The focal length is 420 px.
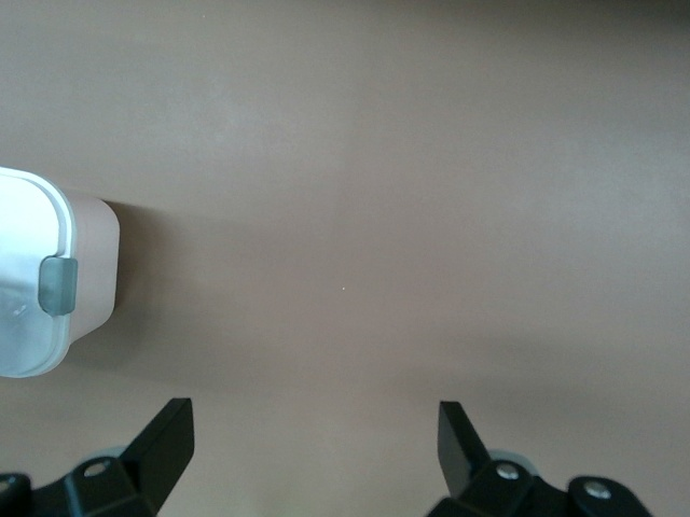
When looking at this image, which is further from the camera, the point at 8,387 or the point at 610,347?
the point at 8,387

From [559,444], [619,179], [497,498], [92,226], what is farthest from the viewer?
[559,444]

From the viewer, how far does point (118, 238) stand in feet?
1.962

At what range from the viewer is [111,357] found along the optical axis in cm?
63.1

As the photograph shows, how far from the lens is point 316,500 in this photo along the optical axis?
642 millimetres

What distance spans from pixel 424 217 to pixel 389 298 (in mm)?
125

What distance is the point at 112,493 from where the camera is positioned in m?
0.101

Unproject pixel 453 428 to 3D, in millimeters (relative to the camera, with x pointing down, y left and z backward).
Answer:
(54, -34, -133)

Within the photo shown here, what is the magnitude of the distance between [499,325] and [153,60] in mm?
609

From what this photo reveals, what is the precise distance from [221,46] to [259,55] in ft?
0.175

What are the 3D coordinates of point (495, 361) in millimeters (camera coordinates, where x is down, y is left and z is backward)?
(146, -213, -599)

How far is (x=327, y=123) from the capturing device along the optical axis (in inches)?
22.41

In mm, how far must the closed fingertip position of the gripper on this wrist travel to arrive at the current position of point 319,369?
464

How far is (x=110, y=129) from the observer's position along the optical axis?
1.923 ft

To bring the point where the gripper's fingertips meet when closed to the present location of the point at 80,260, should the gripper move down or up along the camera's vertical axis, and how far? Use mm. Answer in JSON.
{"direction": "up", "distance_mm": 60}

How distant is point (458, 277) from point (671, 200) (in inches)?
11.84

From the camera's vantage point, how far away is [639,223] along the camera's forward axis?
564 mm

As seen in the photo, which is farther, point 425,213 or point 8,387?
point 8,387

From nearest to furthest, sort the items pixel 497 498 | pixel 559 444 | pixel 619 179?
pixel 497 498, pixel 619 179, pixel 559 444

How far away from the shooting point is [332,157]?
22.63 inches

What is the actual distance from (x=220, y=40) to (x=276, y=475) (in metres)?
0.640

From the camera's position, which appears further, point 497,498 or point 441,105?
point 441,105

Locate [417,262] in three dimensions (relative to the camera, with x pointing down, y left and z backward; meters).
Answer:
(0.003, -0.098, -0.587)

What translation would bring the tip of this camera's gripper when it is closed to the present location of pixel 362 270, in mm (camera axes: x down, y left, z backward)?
(-45, -32, -429)

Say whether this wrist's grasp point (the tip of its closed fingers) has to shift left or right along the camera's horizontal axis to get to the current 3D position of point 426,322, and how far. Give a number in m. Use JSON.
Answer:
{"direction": "right", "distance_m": 0.123}

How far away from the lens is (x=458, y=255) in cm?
58.3

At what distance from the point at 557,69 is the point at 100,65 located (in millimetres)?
622
